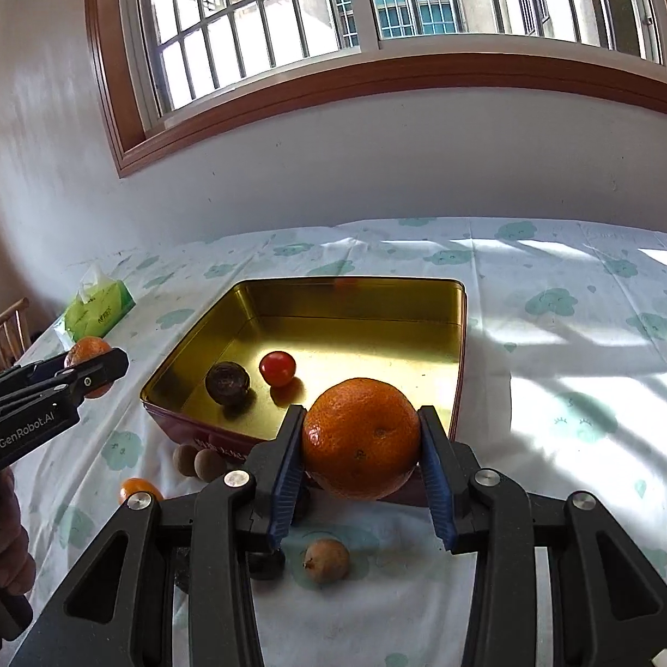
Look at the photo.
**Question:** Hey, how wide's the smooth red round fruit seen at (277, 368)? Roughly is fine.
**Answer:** approx. 3 cm

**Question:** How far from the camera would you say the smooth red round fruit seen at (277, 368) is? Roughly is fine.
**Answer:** approx. 27 cm

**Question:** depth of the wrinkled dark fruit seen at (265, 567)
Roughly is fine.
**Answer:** approx. 15 cm

